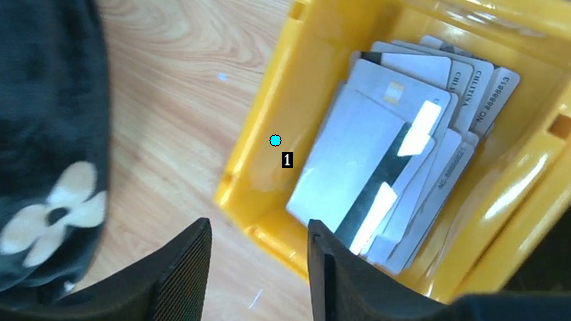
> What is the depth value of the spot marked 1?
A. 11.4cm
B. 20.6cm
B. 20.6cm
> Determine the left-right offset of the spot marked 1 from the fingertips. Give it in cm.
right by 0.6cm
